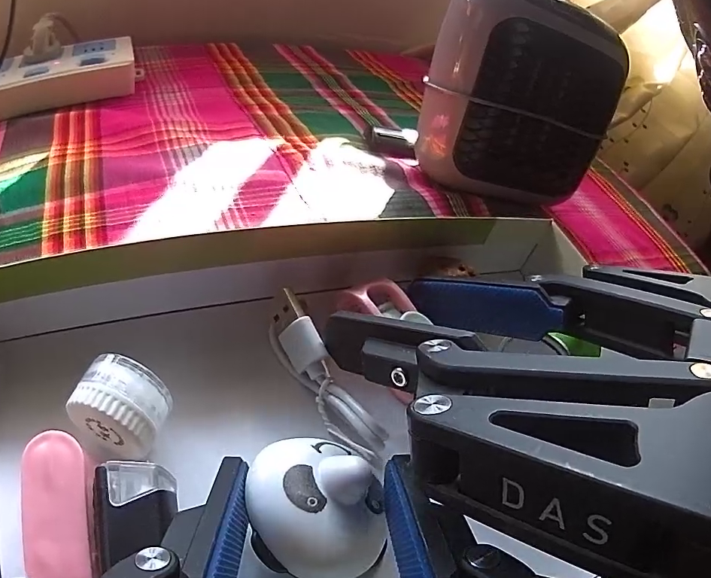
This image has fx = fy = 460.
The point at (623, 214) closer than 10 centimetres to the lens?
nope
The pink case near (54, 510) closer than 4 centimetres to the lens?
nope
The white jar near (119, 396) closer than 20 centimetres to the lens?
yep
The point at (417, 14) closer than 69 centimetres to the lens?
yep
